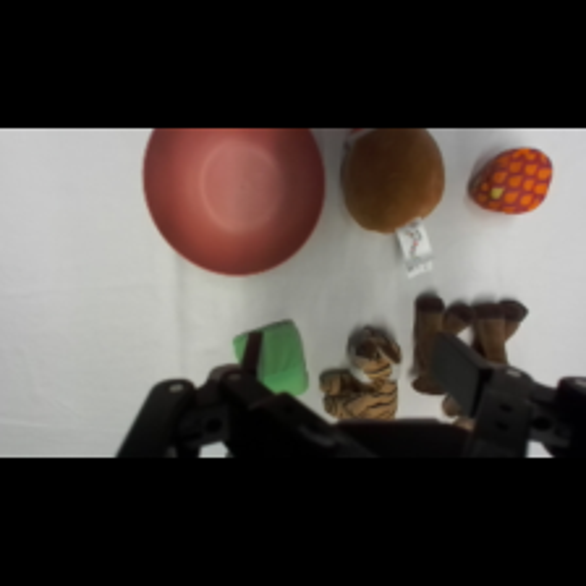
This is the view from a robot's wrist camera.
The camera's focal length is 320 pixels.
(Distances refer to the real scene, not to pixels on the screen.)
Between point (x=472, y=189) and point (x=200, y=213), what's the distance? The direct distance between point (x=472, y=189) and point (x=200, y=213) works out to 0.299 meters.
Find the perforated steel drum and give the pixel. The camera can't see the perforated steel drum from here.
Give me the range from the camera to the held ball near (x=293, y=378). I'd need a view that shows the held ball, and this one doesn't.
Does point (x=464, y=228) sit beyond the 0.18 meters mark from the camera? Answer yes or no. yes
How far is the pink bowl near (x=234, y=197) from where the picture was taken? The distance between the lens and the pink bowl near (x=234, y=197) is 0.361 meters.
